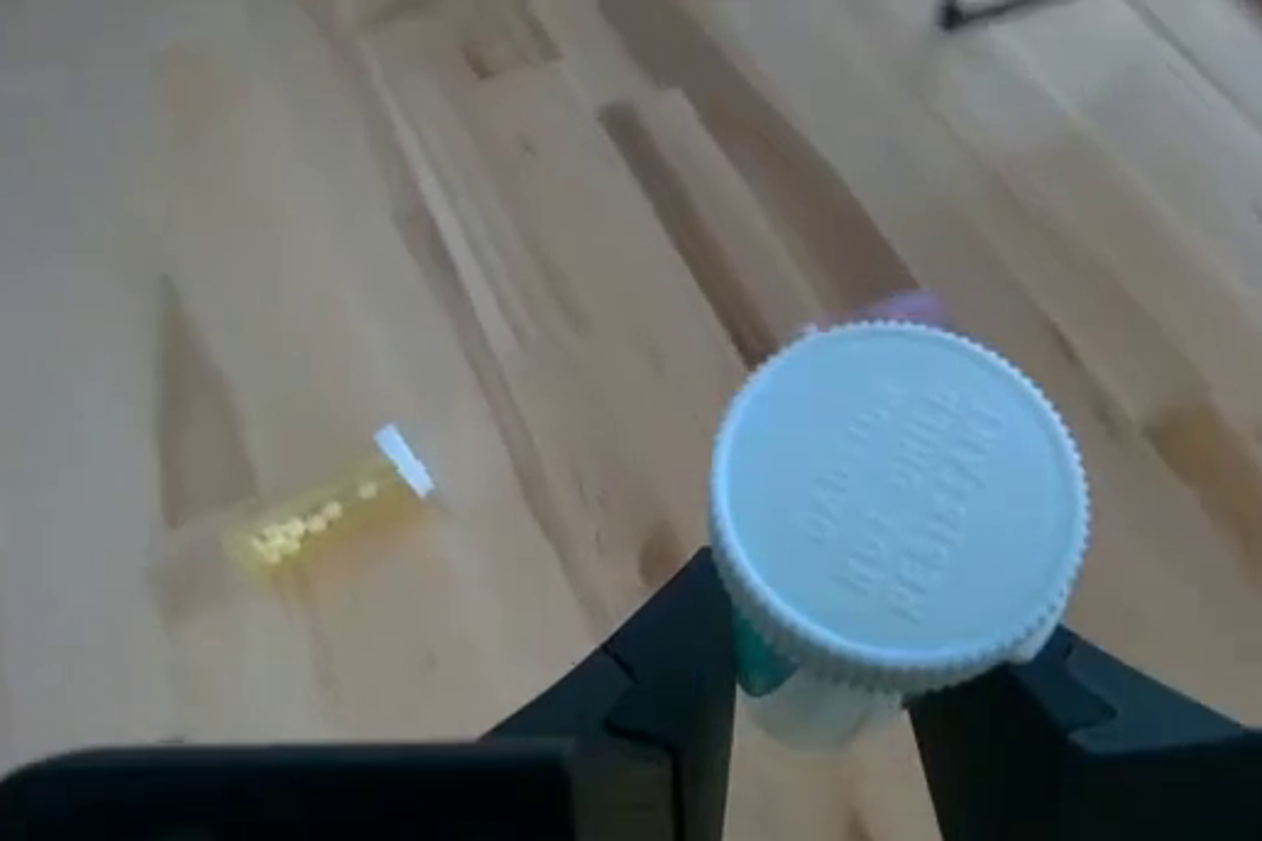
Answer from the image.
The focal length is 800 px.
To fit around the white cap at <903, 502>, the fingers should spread 2.9 centimetres.
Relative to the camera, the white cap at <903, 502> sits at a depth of 6.1 centimetres.
